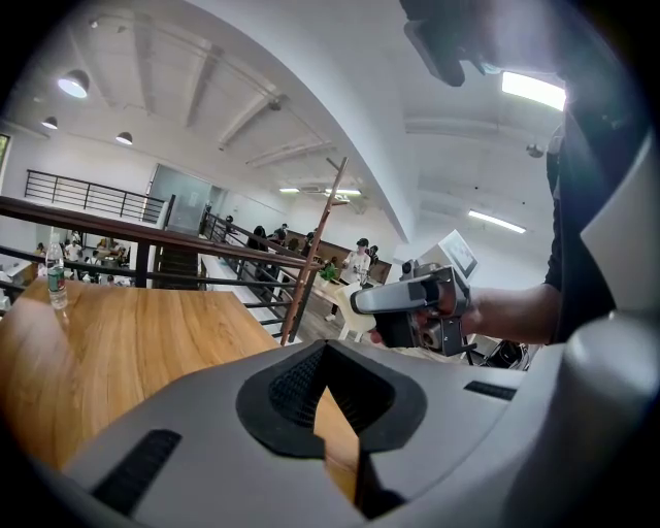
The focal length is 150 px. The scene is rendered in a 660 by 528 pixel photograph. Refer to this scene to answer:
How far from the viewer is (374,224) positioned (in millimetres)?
4645

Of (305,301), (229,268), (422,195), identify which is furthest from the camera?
(422,195)

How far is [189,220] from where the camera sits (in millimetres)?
4434

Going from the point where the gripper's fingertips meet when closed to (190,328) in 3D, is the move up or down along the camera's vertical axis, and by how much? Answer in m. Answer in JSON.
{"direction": "down", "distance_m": 0.169}

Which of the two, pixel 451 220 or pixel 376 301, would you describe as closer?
pixel 376 301

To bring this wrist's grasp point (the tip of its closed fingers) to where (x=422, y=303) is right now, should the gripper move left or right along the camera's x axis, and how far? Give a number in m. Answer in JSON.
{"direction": "right", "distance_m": 0.086}

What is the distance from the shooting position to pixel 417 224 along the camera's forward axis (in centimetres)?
394.0

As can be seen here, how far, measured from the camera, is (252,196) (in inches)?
210.81

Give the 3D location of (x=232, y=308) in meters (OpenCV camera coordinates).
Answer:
(-0.441, 0.209, 0.635)

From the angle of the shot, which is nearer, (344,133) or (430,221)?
(344,133)

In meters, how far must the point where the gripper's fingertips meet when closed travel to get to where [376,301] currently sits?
0.051

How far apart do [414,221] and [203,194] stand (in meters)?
6.968

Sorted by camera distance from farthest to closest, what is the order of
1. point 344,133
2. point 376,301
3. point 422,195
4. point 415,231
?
point 415,231 > point 422,195 > point 344,133 > point 376,301

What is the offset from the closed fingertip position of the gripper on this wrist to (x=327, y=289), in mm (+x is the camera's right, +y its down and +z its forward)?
(-23, 231, 1587)

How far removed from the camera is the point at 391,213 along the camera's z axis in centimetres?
248.5

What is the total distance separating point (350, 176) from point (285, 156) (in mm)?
1989

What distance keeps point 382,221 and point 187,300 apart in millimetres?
4812

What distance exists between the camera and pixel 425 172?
2647 millimetres

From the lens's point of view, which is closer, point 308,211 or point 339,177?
point 339,177

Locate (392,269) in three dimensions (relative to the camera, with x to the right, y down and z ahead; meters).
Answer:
(1.801, 0.174, 4.227)

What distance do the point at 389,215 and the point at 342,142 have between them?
5.484 feet

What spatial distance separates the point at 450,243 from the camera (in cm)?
16.9

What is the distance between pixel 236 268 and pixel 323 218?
8.358 ft

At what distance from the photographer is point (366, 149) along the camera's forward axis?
1.332 metres

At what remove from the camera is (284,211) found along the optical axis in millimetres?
6232

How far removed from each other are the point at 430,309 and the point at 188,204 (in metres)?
6.875

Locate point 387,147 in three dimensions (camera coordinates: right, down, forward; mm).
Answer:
(732, -1452, 1623)
